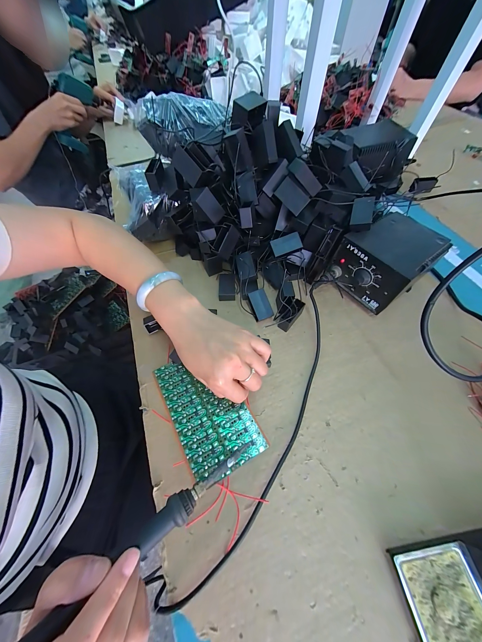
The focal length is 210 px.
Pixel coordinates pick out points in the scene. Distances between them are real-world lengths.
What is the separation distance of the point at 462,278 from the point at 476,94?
40.16 inches

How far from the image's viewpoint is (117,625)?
0.134 meters

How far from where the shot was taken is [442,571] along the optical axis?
0.657ft

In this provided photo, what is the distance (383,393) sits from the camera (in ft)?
0.980

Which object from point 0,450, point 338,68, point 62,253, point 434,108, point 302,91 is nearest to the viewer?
point 0,450

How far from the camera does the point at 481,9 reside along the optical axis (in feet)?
1.296

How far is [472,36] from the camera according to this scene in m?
0.408

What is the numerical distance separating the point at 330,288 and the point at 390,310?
0.102 meters

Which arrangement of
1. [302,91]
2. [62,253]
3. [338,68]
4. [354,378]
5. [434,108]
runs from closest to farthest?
1. [62,253]
2. [354,378]
3. [302,91]
4. [434,108]
5. [338,68]

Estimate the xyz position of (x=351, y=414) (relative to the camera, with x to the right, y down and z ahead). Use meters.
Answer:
(0.147, 0.124, 0.283)

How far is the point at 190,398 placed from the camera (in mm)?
284

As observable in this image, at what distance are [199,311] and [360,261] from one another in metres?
0.255

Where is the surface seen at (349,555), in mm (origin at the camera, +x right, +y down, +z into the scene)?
(110, 239, 216)

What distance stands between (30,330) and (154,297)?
74.3 centimetres

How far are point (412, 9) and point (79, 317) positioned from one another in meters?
1.198

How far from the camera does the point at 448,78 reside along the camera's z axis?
0.455 meters

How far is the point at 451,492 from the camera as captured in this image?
9.58 inches

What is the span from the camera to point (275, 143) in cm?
31.1

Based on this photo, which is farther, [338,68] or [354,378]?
[338,68]

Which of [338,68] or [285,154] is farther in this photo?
[338,68]

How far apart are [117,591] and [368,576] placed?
0.230 meters

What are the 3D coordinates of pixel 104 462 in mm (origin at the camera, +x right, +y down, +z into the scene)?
(-211, 217, 327)

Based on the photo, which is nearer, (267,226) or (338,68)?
(267,226)
